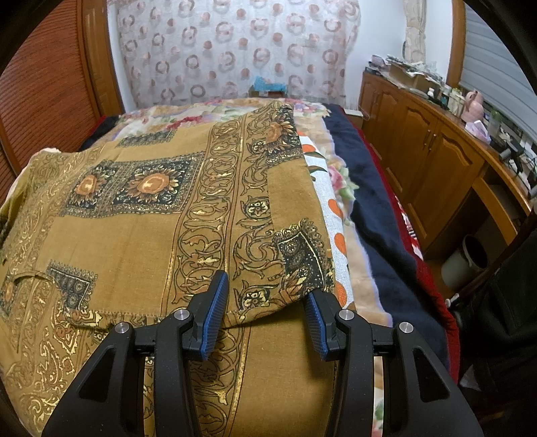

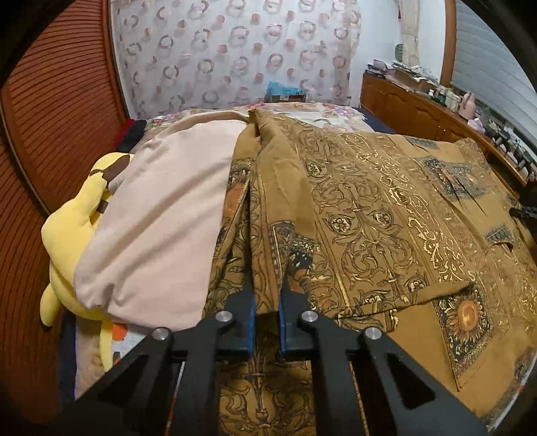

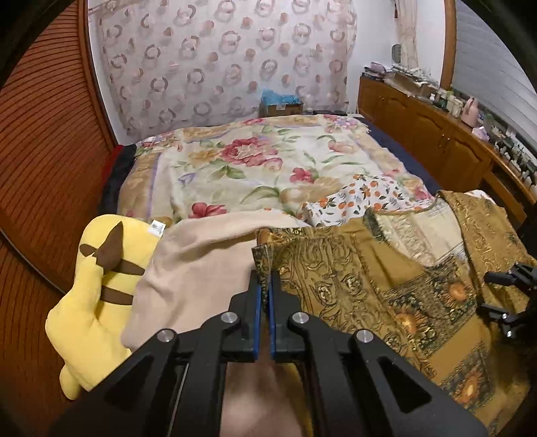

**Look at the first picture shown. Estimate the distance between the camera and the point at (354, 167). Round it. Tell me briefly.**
The depth at the point at (354, 167) is 66 centimeters.

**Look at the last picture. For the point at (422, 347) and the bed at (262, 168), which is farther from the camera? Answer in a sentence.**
Depth comparison of the point at (422, 347) and the bed at (262, 168): the farther is the bed at (262, 168).

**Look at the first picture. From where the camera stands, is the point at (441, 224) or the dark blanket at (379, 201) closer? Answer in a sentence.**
Of the dark blanket at (379, 201) and the point at (441, 224), the one nearer the lens is the dark blanket at (379, 201).

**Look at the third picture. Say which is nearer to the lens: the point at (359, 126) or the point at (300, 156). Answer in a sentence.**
From the camera's viewpoint, the closer of the point at (359, 126) and the point at (300, 156) is the point at (300, 156).

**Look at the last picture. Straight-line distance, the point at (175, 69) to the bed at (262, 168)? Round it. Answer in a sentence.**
The estimated distance from the bed at (262, 168) to the point at (175, 69) is 134 centimeters.

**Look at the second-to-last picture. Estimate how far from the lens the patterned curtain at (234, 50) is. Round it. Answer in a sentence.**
Along the camera's viewing axis, the patterned curtain at (234, 50) is 132 centimeters out.

